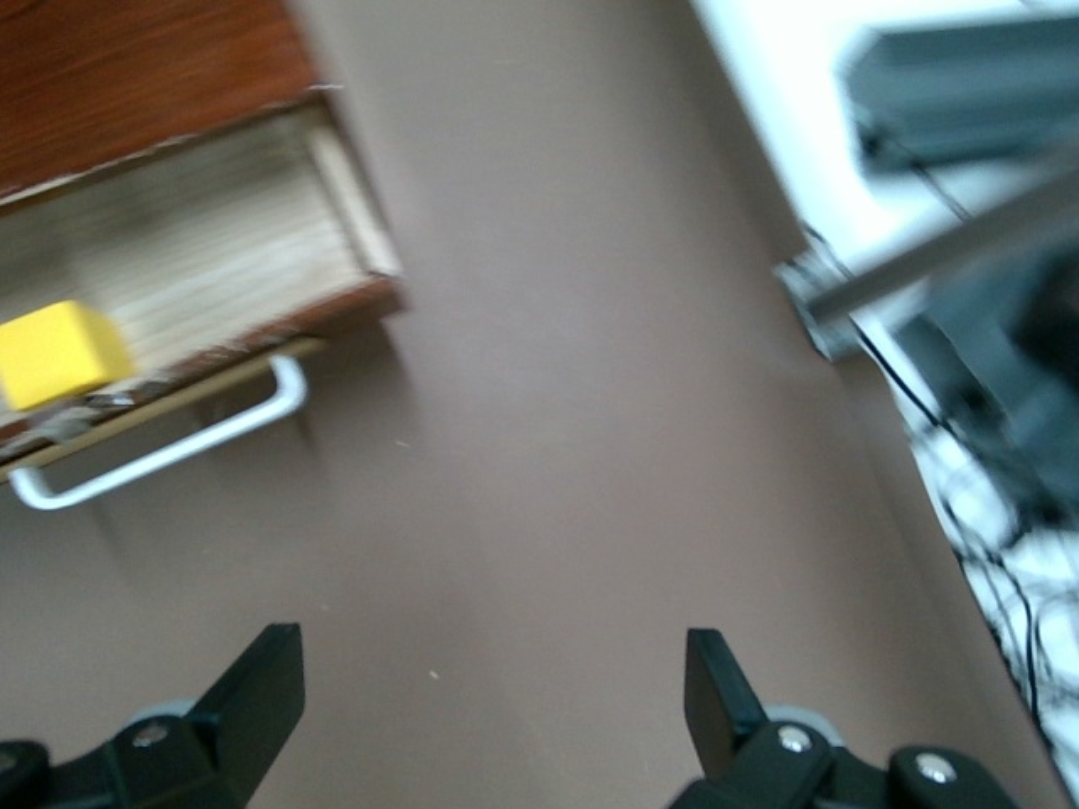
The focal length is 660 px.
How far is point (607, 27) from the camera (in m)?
0.60
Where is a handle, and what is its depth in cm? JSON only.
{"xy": [27, 481], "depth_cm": 37.0}
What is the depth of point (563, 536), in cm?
54.7
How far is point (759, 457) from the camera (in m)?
0.57
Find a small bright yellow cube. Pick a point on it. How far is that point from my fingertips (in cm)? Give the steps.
Where the fingertips would meet: at (500, 644), depth ≈ 16.4 cm
Small bright yellow cube: at (61, 349), depth ≈ 36.3 cm
Ahead = object depth - fingertip depth = 36.3 - 16.4 = 19.9 cm
Right of the fingertips ≈ -26.0 cm
Down from the fingertips ≈ -9.2 cm
Total distance = sqrt(ahead^2 + right^2 + down^2) = sqrt(19.9^2 + (-26.0)^2 + (-9.2)^2) = 34.0 cm
